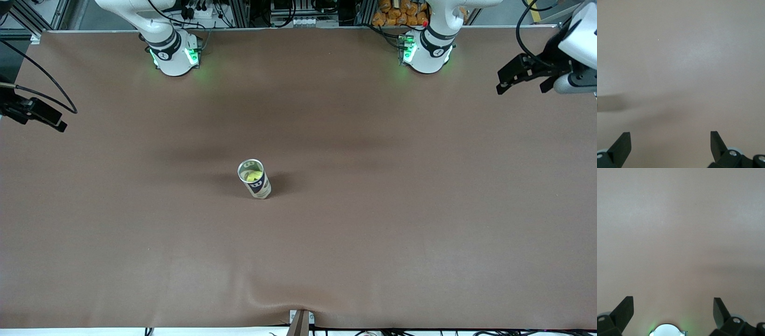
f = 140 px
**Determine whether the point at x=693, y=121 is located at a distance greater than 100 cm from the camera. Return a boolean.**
False

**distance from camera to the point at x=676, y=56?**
About 60 cm.

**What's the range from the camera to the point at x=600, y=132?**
About 62 cm.

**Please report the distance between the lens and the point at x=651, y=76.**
About 60 cm.

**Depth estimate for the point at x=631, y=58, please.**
About 59 cm.

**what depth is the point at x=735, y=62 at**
About 60 cm.

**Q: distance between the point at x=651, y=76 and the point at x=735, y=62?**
About 38 cm.

